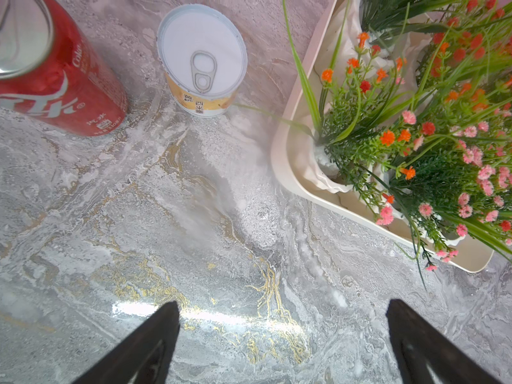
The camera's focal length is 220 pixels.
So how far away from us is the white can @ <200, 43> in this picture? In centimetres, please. 18.9 cm
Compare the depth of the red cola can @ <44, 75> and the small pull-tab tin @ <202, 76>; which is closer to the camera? the red cola can
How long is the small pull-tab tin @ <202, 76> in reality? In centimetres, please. 3.4 cm
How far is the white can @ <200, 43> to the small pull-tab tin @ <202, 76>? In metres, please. 0.027 m
